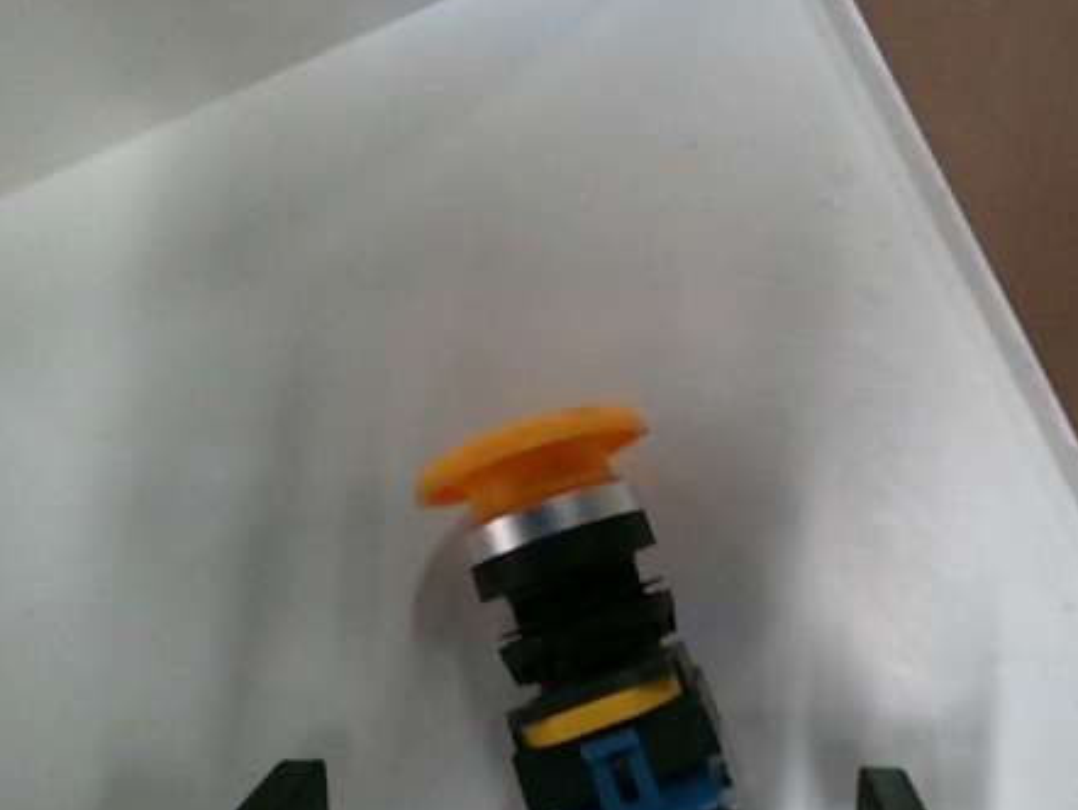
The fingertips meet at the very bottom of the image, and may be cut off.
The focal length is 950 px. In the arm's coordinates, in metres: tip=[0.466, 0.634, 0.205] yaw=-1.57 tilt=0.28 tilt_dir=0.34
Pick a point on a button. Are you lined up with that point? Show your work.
Button: pixel (586, 691)
Where the gripper would land: (602, 793)
Gap right in the picture ~ 0.004 m
Gap up in the picture ~ 0.022 m
Picture right, in the arm's axes = (cos(yaw), sin(yaw)) = (cos(-1.57), sin(-1.57)) = (0.001, -1.000)
Picture up, in the arm's axes = (-sin(yaw), cos(yaw)) = (1.000, 0.001)
Move = gap right * picture right + gap up * picture up = 0.004 * (0.001, -1.000) + 0.022 * (1.000, 0.001) = (0.022, -0.004) m
New position = tip + move = (0.466, 0.634) + (0.022, -0.004) = (0.488, 0.630) m
Distance to move = sqrt(0.022**2 + (-0.004)**2) = 0.022 m
Lined up (within 0.02 m)? 0.022 >= 0.02, so no
